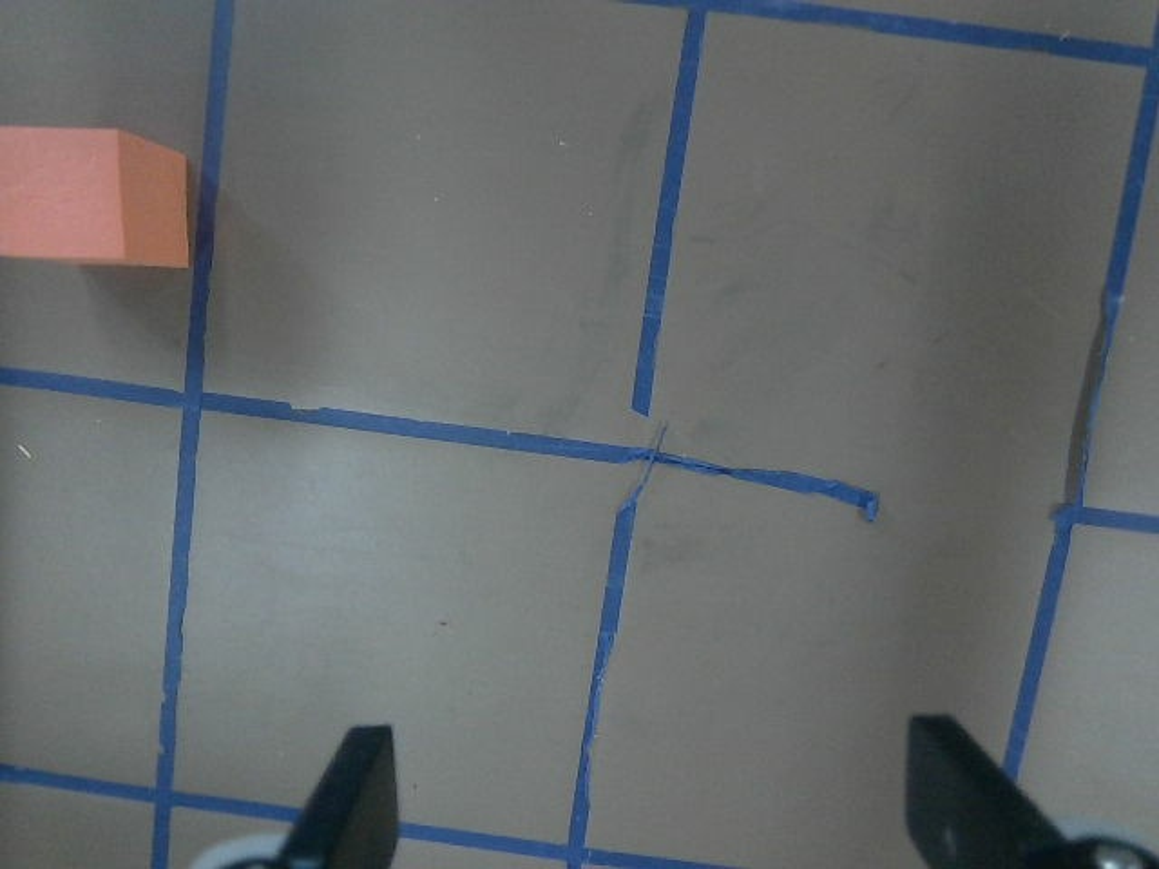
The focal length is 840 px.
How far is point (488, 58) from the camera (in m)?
0.43
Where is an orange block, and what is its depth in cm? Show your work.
Pixel: (86, 194)
Edge pixels: (92, 263), (95, 129)
Apparent size = √((95 − 92)² + (263 − 129)²) = 134 px
Real size ≈ 6.1 cm
Distance from the camera = focal length × real size ÷ apparent size = 840 × 6.1 ÷ 134 = 38.2 cm
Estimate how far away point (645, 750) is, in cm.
48.5
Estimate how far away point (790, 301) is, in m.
0.45
